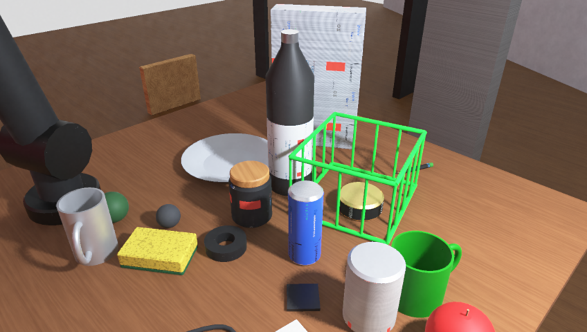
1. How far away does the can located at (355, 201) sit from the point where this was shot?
~31.2 inches
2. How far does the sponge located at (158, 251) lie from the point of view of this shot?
~27.0 inches
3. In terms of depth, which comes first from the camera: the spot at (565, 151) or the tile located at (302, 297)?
the tile located at (302, 297)
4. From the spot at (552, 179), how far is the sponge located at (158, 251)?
~78.5 inches
